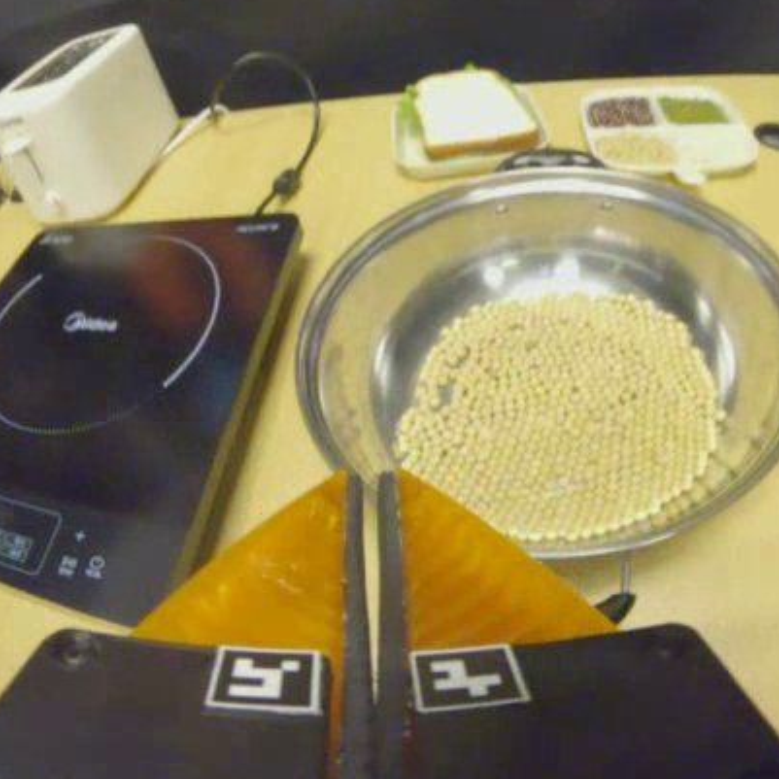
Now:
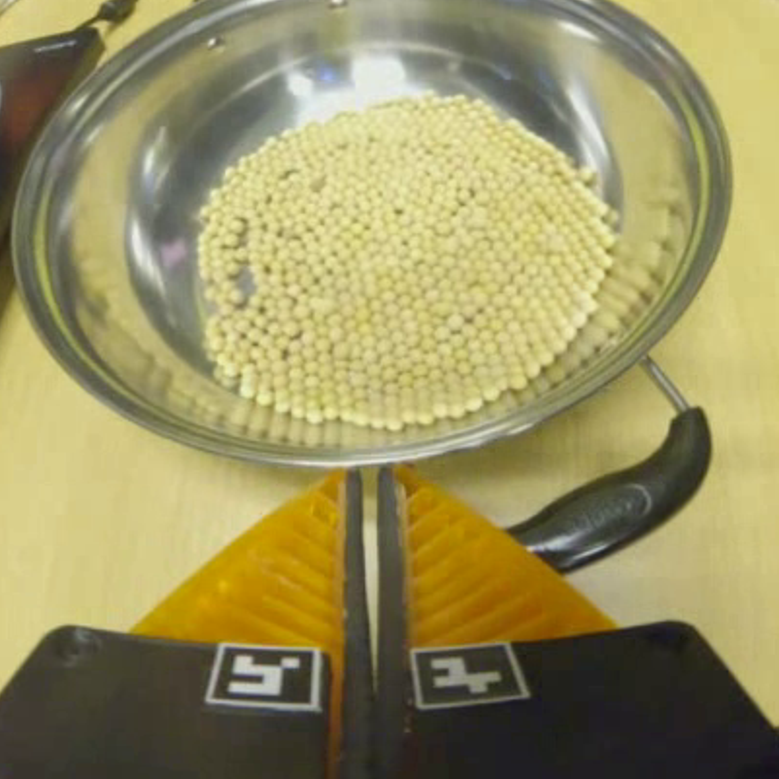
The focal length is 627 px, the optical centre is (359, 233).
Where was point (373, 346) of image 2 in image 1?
[584, 495]
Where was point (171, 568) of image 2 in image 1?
hidden
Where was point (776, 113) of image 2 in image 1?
out of view
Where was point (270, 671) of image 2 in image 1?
on the gripper
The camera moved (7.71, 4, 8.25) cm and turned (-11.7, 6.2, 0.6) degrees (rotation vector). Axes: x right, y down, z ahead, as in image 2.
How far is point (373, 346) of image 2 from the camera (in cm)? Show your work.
In image 1: (584, 495)
Lens distortion: too large to triangulate
Depth ~ 22.7 cm
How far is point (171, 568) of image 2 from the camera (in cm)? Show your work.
In image 1: hidden, so can't triangulate
Depth ~ 19.5 cm
